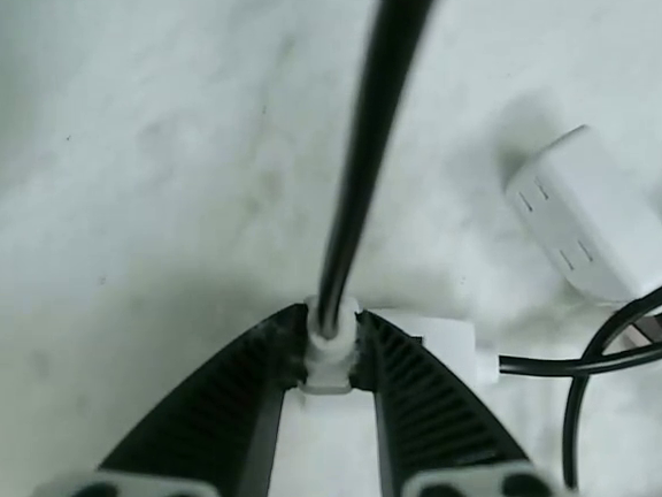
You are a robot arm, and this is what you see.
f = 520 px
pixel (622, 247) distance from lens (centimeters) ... 14.6
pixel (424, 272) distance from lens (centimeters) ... 17.1
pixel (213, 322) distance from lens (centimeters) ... 16.7
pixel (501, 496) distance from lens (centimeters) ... 7.3
